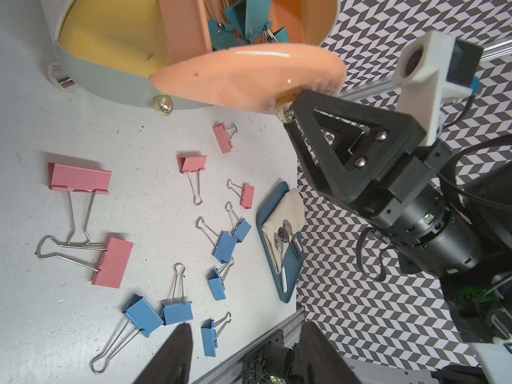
> Going left to right through the image, is the pink clip at (76, 179) the first of the pink clip at (76, 179) and the blue clip at (210, 335) you would count?
yes
> If a cursor moved straight across the picture from right to left, would it pass the pink clip at (76, 179) before the blue clip at (210, 335)?
no
> A robot ignoring depth compares the image sizes of the pink clip at (76, 179) and the blue clip at (210, 335). Would it underestimate or overestimate the true size of the blue clip at (210, 335) relative to the pink clip at (76, 179)?
underestimate
> Suppose a radar at the camera lens pinged once. Would the echo off the blue clip at (210, 335) arrive after the echo off the pink clip at (76, 179)?
yes
